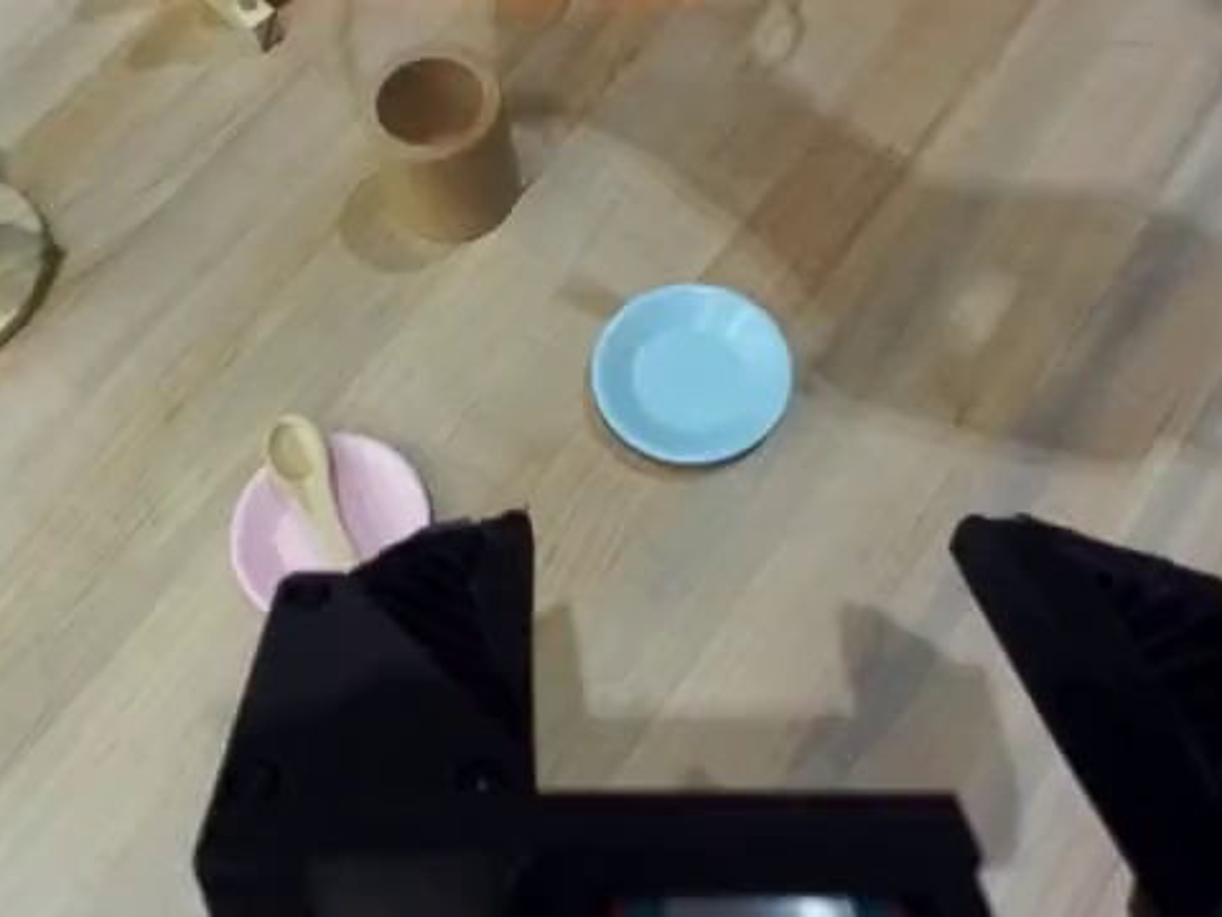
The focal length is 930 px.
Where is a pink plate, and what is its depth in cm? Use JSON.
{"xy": [260, 531], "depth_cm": 36.9}
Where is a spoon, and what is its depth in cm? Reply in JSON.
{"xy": [311, 480], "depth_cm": 36.5}
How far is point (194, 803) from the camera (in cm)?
34.1
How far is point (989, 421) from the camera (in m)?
0.36
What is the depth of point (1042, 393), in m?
0.37
